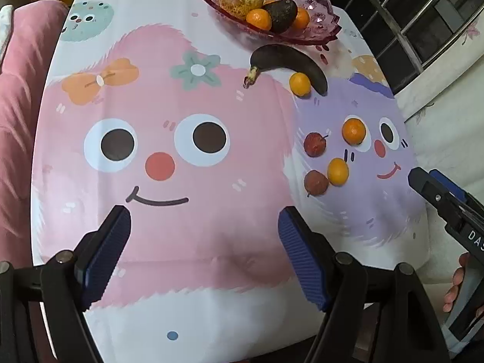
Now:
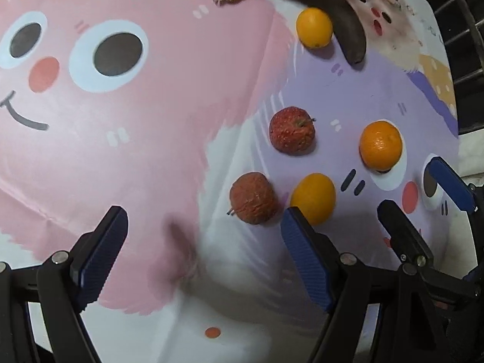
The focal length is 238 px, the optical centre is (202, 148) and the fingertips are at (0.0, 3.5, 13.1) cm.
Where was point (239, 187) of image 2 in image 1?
[308, 181]
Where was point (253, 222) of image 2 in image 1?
[319, 194]
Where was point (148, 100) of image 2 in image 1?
[244, 158]
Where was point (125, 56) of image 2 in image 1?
[215, 137]
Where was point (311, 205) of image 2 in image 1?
[340, 174]
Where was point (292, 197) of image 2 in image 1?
[330, 174]
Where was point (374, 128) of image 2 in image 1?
[348, 124]
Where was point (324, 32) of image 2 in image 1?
[307, 86]
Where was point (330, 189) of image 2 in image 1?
[344, 163]
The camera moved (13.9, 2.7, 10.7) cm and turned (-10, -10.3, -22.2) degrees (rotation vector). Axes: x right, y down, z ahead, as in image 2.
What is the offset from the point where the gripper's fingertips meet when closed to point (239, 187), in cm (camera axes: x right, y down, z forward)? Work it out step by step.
In image 1: (308, 181)
Lens distortion: too large to triangulate
Depth ≈ 14.2 cm
Right of the camera = (x − centre x) × depth ÷ focal length = (239 − 202) × 14.2 ÷ 238 = 2.2 cm
Down from the camera = (y − centre y) × depth ÷ focal length = (187 − 148) × 14.2 ÷ 238 = 2.3 cm
From the fingertips = (right, down, depth) − fingertips = (2.2, 2.3, 14.2) − (0.0, 3.5, 13.1) = (2.2, -1.2, 1.1) cm
If I closed now, would that point be between the fingertips? maybe
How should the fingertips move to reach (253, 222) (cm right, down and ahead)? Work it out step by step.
In image 1: (319, 194)
Lens distortion: too large to triangulate
Depth ≈ 13.7 cm
Right of the camera ≈ 3.1 cm
Down from the camera ≈ 4.4 cm
From the fingertips = (right, down, depth) − fingertips = (3.1, 4.4, 13.7) − (0.0, 3.5, 13.1) = (3.1, 0.9, 0.6) cm
If I closed now, would that point be between the fingertips? maybe
